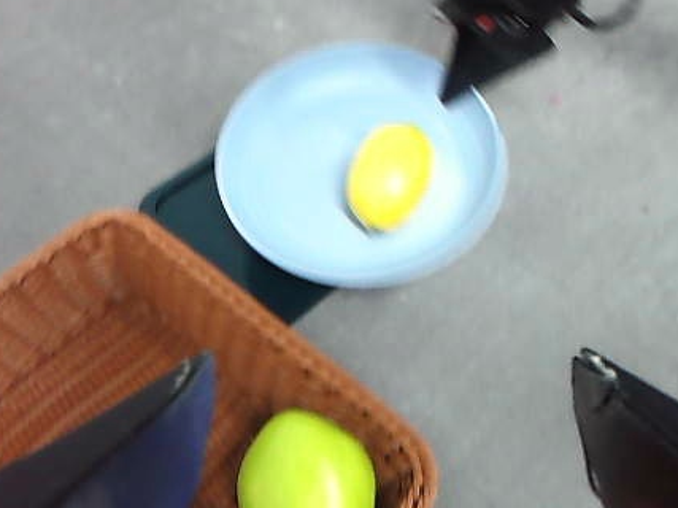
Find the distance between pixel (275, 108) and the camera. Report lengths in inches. 23.9
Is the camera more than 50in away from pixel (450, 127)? no
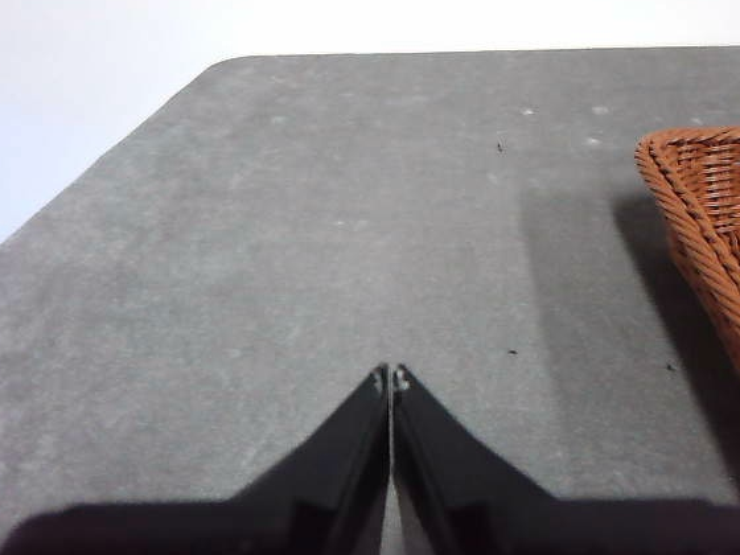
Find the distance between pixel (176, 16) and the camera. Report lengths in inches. 28.6
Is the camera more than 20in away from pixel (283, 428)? no
